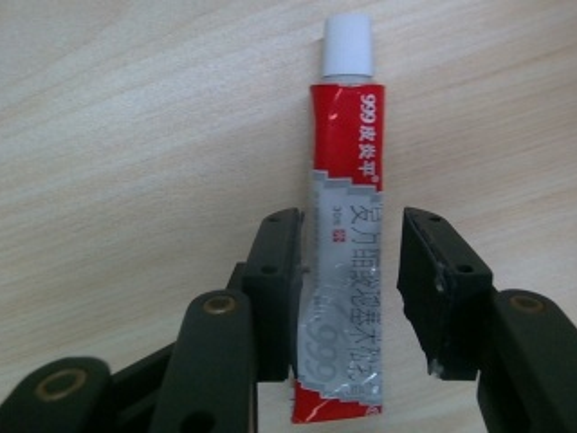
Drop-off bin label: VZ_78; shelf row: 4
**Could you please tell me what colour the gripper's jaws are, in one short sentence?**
The gripper's jaws are black.

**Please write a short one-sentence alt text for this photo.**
A small squeezable tube lies on a pale wood-grain surface between the two jaws of a gripper.

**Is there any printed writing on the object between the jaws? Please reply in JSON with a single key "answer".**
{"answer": "yes"}

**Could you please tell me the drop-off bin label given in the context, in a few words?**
Bin label VZ_78

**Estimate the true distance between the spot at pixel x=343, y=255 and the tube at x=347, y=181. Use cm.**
2.2 centimetres

